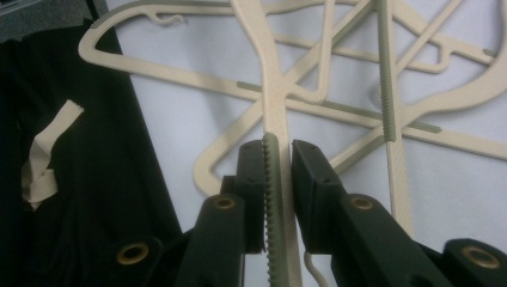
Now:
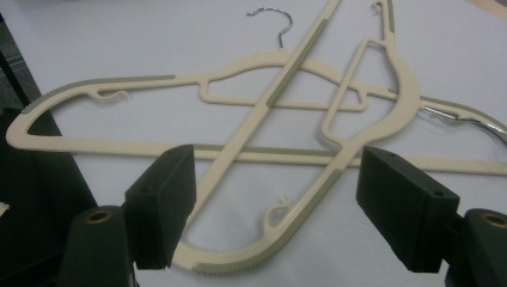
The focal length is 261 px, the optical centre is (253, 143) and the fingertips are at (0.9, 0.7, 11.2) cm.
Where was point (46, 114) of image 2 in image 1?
[110, 31]
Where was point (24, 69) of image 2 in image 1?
out of view
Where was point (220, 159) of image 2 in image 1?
[262, 103]
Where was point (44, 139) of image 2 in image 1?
[108, 56]
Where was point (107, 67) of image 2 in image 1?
out of view
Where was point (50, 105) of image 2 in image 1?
[115, 22]
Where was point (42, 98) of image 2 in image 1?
[108, 14]
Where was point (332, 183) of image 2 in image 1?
[372, 149]
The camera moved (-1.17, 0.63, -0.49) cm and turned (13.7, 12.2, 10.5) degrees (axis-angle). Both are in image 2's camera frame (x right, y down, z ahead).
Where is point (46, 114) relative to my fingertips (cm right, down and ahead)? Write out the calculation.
In image 1: (110, 31)
Lens distortion: small
Without the rotation = (110, 31) rotated by (-13.7, -12.2, -10.5) degrees = (25, 122)
Disparity in x = 25 - 46 = -21 px
Pixels from centre = 25 - 253 = -228 px
Depth = (focal length · move right - pixels from centre · move ahead) / disparity = (261 · (-1.17) - (-228) · (-0.49)) / (-21) = (-305.37 - 111.72) / (-21) = -417.09 / (-21) = 19.9 cm
Right of the camera ≈ -16.0 cm
Down from the camera ≈ -2.3 cm
Offset = (right, down, depth) - fingertips = (-16.0, -2.3, 19.9) - (0.9, 0.7, 11.2) = (-16.9, -3.0, 8.7) cm
Between the fingers? no
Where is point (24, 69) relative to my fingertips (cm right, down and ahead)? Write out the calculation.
In image 1: out of view, so can't triangulate
Depth ≈ 23.4 cm
Right of the camera ≈ -20.7 cm
Down from the camera ≈ -6.7 cm
Offset = (right, down, depth) - fingertips = (-20.7, -6.7, 23.4) - (0.9, 0.7, 11.2) = (-21.6, -7.4, 12.2) cm
Between the fingers? no
